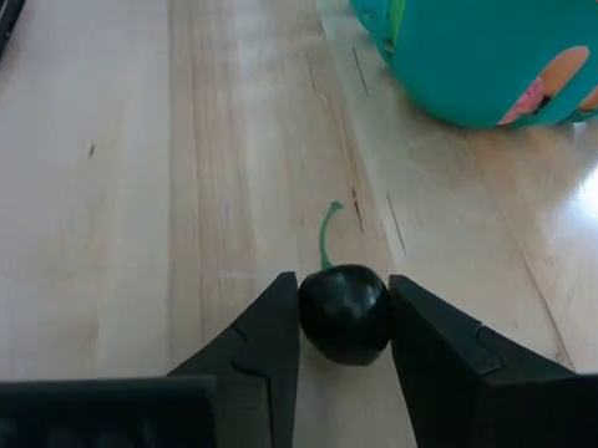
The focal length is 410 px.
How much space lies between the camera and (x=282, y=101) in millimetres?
170

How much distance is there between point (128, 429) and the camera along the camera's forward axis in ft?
0.119

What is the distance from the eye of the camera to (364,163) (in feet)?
0.505

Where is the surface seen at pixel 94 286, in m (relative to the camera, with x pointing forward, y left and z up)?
(0.119, 0.059, -0.018)

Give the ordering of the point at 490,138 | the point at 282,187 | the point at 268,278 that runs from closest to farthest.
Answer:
the point at 268,278 < the point at 282,187 < the point at 490,138

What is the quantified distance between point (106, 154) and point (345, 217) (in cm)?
8.8

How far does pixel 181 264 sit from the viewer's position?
0.409 ft

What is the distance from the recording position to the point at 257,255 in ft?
0.422

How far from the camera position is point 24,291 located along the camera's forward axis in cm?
11.7

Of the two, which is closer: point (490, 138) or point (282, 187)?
point (282, 187)

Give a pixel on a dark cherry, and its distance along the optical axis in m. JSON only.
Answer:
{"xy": [341, 315], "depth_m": 0.095}

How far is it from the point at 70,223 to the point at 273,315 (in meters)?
0.086

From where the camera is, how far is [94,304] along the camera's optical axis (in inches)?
4.56

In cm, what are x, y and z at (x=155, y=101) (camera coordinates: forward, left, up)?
(16.4, 5.7, 4.9)

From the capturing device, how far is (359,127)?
0.165 meters

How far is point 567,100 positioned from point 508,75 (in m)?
0.029

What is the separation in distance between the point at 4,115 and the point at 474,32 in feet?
0.552

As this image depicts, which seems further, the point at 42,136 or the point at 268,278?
the point at 42,136

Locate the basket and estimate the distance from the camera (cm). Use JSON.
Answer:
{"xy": [541, 56], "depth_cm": 12.2}
